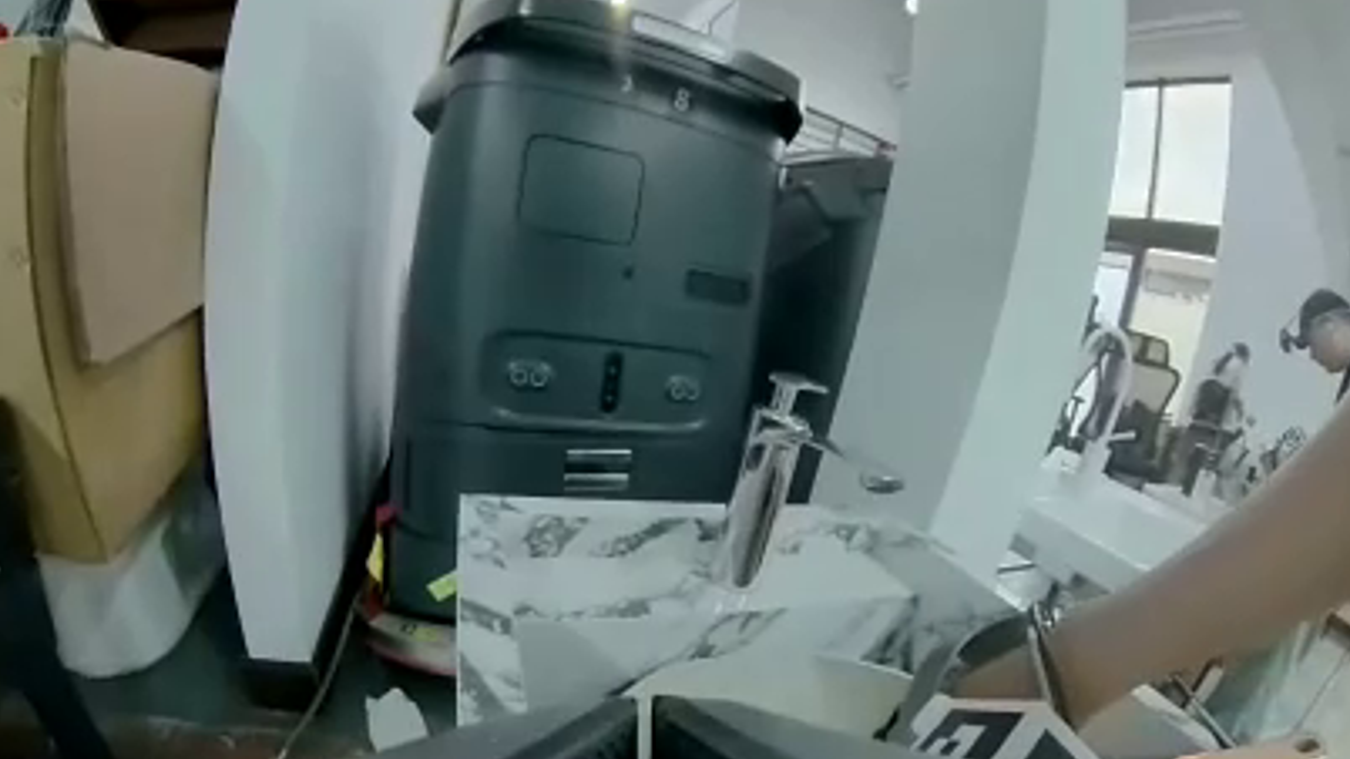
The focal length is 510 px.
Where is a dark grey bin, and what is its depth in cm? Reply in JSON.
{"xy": [596, 273], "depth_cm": 68.4}
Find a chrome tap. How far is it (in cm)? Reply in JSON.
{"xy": [774, 471], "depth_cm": 38.9}
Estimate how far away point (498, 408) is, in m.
0.70
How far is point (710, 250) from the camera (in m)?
0.74
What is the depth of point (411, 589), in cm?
77.9
